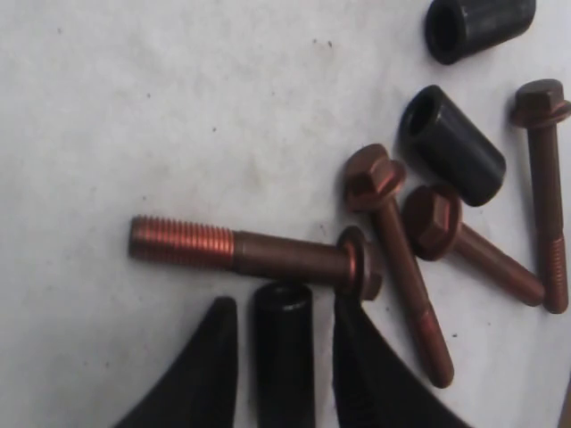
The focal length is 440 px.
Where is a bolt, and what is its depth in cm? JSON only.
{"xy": [350, 267], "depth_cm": 11.5}
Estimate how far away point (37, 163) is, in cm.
9.3
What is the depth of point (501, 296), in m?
0.153
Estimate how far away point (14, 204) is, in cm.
9.2
